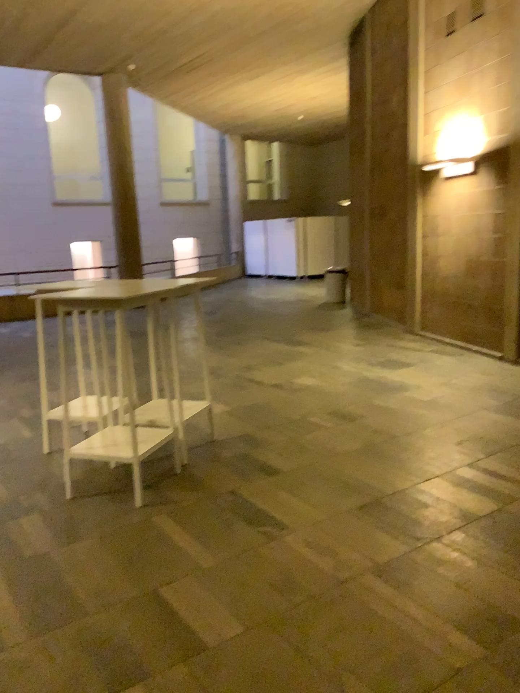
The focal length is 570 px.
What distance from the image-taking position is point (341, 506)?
3092mm

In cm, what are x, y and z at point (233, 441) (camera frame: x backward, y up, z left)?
(-413, -74, 19)

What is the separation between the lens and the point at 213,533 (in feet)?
9.37

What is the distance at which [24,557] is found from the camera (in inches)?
107

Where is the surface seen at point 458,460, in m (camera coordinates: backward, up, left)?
(-3.63, -0.77, -1.26)

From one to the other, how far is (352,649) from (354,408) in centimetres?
279

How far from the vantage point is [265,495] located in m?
3.25

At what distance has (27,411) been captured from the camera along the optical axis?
4902mm

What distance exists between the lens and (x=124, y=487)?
11.3 feet

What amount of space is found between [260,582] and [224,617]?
0.86 ft

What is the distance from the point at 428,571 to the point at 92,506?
1815 millimetres

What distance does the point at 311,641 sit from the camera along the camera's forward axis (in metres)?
2.07

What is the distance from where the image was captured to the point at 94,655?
2037 mm

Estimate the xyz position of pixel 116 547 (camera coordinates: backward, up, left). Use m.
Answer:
(-2.76, -1.00, 0.69)

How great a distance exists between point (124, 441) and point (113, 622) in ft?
4.36

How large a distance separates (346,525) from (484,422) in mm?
1911

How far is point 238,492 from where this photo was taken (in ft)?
10.8
